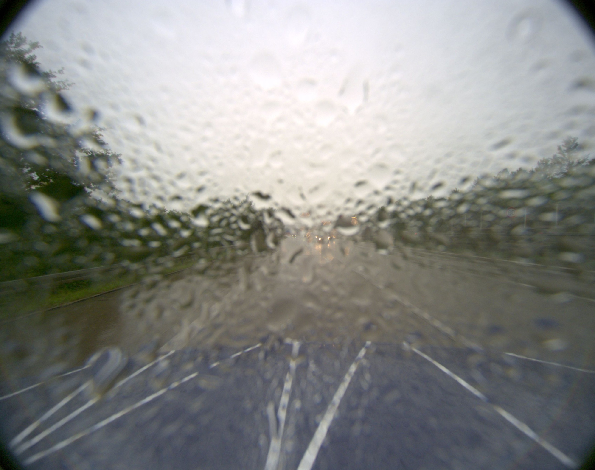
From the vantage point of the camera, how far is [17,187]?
7.71 m

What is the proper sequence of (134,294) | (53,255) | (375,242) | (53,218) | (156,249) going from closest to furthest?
(134,294) → (53,218) → (53,255) → (375,242) → (156,249)

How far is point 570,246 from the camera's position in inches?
363

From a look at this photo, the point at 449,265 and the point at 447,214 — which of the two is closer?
the point at 449,265

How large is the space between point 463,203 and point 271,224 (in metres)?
49.4

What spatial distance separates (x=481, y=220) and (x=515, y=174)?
1850 centimetres

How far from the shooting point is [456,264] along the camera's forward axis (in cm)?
964

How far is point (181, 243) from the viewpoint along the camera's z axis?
44390 millimetres

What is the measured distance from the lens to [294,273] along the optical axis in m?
8.64

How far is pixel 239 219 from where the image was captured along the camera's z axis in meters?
33.7

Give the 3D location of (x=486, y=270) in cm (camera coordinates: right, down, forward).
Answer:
(722, 128, 805)

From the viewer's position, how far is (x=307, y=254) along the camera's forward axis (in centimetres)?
1636

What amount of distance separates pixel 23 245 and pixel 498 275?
18.5 meters

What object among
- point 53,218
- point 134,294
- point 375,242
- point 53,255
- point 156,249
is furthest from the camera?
point 156,249

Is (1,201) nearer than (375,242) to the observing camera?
Yes

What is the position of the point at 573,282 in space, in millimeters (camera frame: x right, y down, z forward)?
(10970, 1812, 8338)

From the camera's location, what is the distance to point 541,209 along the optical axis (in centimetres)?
3122

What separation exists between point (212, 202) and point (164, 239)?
1539 cm

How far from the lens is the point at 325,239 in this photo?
120 feet

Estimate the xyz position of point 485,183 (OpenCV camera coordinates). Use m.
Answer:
(39.32, -11.30, 44.03)

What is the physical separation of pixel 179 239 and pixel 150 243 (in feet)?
20.6

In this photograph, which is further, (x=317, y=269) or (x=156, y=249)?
(x=156, y=249)

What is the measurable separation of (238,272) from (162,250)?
40724 millimetres
